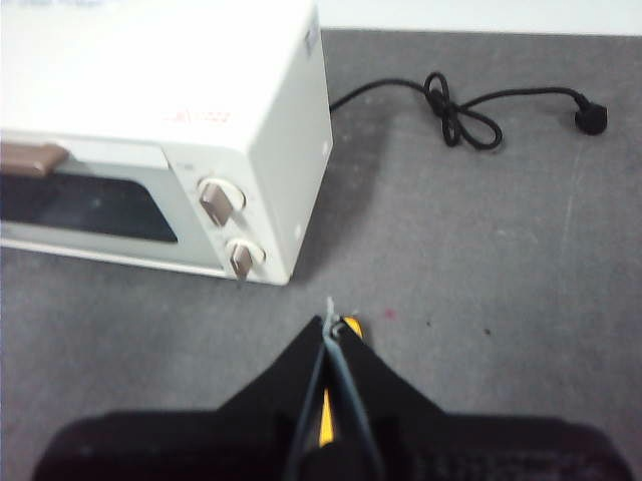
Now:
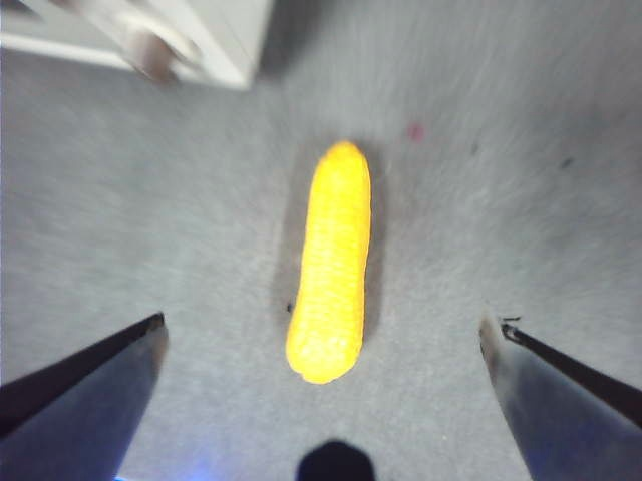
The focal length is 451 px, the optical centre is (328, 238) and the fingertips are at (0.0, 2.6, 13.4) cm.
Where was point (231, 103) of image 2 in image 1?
[272, 298]
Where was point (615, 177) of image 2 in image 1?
[519, 340]
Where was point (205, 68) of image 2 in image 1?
[264, 271]
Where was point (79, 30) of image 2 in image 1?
[200, 251]
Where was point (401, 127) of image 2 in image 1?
[381, 312]
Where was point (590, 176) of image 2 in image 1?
[502, 340]
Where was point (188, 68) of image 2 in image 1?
[254, 272]
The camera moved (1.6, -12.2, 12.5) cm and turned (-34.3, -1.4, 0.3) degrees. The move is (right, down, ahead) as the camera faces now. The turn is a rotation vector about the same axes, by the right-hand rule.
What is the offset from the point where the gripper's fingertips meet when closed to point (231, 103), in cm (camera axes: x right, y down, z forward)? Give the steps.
In image 1: (272, 298)
Lens distortion: small
Corrected for the turn = (272, 298) rotated by (34.3, 1.4, -0.3) degrees = (278, 12)
Disparity in y = 12 - 103 = -91 px
Pixels from centre = 12 - 238 = -226 px
Depth = (focal length * move down - pixels from centre * move ahead) / disparity = (451 * (-12.2) - (-226) * 12.5) / (-91) = (-5502.2 - (-2825)) / (-91) = -2677.2 / (-91) = 29.4 cm
Right of the camera = (x - centre x) * depth / focal length = (231 - 328) * 29.4 / 451 = -6.3 cm
Down from the camera = (y - centre y) * depth / focal length = (103 - 238) * 29.4 / 451 = -8.8 cm
From the fingertips = (right, down, depth) - fingertips = (-6.3, -8.8, 29.4) - (0.0, 2.6, 13.4) = (-6.3, -11.4, 16.0) cm
Between the fingers? no
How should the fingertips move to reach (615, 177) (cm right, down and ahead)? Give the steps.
In image 1: (519, 340)
Lens distortion: small
Corrected for the turn = (519, 340) rotated by (34.3, 1.4, -0.3) degrees = (542, 58)
Disparity in y = 58 - 177 = -119 px
Pixels from centre = 58 - 238 = -180 px
Depth = (focal length * move down - pixels from centre * move ahead) / disparity = (451 * (-12.2) - (-180) * 12.5) / (-119) = (-5502.2 - (-2250)) / (-119) = -3252.2 / (-119) = 27.3 cm
Right of the camera: about 17.2 cm
Down from the camera: about -3.7 cm
From the fingertips = (right, down, depth) - fingertips = (17.2, -3.7, 27.3) - (0.0, 2.6, 13.4) = (17.2, -6.3, 13.9) cm
Between the fingers? no
